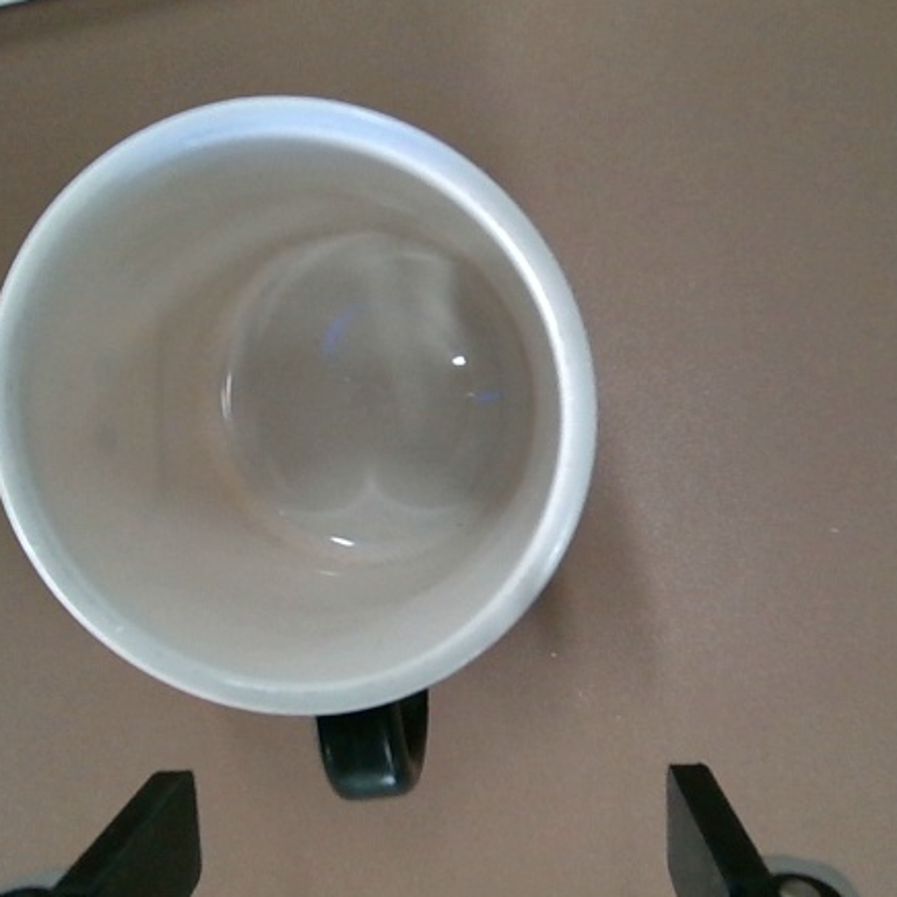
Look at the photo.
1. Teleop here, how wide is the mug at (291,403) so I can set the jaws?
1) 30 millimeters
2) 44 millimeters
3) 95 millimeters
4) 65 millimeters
3
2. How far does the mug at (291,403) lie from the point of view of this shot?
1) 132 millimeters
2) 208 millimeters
2
